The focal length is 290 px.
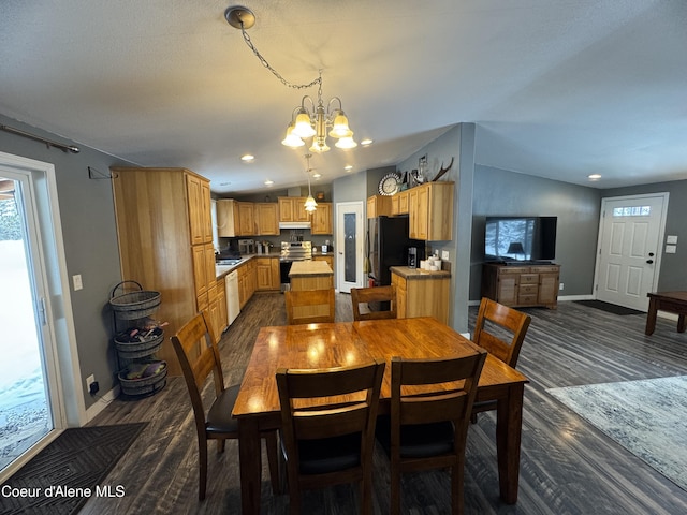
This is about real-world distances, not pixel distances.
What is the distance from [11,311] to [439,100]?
3.78 m

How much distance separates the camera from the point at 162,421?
236cm

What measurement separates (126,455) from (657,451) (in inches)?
145

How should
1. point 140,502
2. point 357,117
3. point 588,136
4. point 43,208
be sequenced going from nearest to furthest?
point 140,502 < point 43,208 < point 357,117 < point 588,136

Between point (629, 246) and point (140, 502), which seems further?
point (629, 246)

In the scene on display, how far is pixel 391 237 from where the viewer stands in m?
4.68

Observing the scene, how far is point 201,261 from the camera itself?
3209 mm

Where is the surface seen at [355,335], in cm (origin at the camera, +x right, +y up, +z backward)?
(9, -55, -205)

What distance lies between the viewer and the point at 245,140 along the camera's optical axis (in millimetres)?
2941

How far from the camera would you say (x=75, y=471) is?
187cm

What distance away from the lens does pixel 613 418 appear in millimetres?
2332

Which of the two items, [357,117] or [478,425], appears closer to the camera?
[478,425]

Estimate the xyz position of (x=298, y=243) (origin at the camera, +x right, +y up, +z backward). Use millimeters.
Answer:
(-1090, 355, -7078)

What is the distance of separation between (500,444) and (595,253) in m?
6.14

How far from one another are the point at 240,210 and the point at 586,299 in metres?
7.68

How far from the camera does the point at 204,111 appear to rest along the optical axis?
6.97 ft

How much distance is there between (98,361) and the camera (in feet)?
8.20

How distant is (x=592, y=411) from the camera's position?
95.3 inches

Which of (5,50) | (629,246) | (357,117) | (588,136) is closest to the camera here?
(5,50)

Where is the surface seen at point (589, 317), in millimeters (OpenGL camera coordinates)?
(4143, -1002, -4863)

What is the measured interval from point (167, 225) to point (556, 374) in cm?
426

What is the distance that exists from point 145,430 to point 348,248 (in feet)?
16.2

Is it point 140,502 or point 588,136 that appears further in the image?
point 588,136
